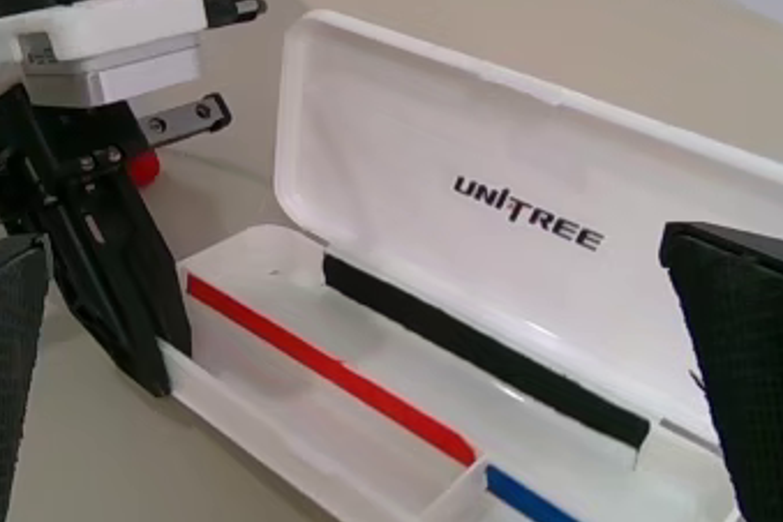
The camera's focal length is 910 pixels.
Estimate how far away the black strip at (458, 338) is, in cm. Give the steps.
True size ≈ 13.4 cm
Endpoints: (324, 267), (644, 438)
Size in the image = √((644 − 324)² + (438 − 267)²) = 363 px
Depth = focal length × true size ÷ size in the image = 910 × 13.4 ÷ 363 = 33.6 cm
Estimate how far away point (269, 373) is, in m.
0.334
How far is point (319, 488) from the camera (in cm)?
26.8
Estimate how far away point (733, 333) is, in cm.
8.8
